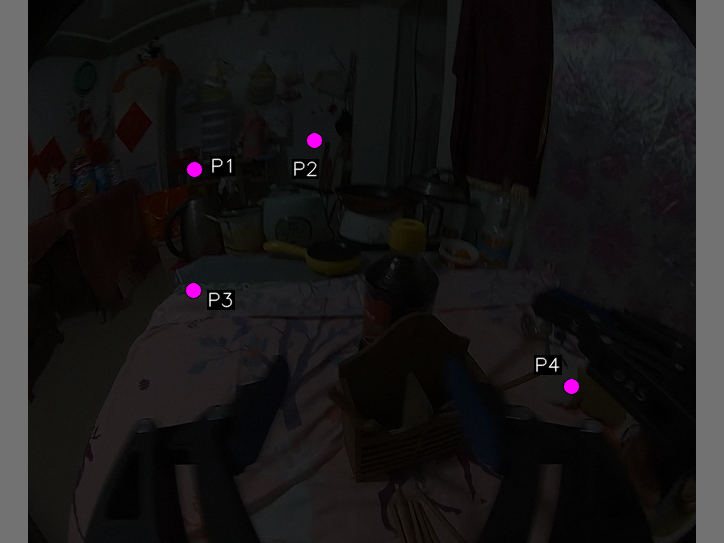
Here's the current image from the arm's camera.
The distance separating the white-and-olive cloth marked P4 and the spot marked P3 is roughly 814mm.
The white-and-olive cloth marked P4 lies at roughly 306mm from the camera.
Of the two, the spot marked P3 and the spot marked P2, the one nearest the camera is the spot marked P3.
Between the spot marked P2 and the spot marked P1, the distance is 1039mm.
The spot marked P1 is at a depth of 1674mm.
